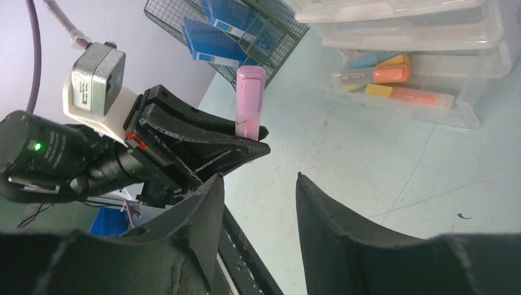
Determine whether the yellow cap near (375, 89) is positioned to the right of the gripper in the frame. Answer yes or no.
Yes

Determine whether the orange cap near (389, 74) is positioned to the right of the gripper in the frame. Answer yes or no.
Yes

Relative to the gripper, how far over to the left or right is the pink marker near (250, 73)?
Left: 0.8 cm

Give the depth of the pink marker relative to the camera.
21.2 cm

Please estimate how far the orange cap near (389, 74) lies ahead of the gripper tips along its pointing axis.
22.5 cm

